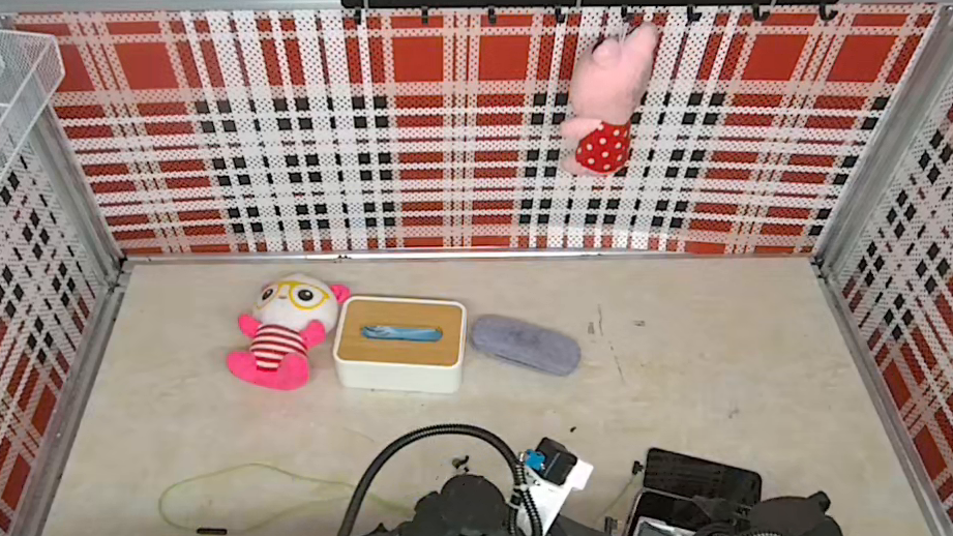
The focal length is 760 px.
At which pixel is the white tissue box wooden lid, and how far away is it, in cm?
(403, 333), 110.0 cm
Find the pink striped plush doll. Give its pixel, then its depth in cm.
(292, 317), 107.5 cm
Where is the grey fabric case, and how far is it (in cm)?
(513, 343), 108.3 cm
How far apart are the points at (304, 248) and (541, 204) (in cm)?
40.5
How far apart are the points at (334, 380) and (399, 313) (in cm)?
13.4
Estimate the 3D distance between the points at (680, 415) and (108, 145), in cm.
90.6
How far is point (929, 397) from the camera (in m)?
1.03
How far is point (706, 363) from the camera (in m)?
1.10
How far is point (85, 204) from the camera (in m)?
1.15
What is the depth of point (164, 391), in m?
1.08
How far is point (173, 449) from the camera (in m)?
1.03
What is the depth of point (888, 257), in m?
1.12
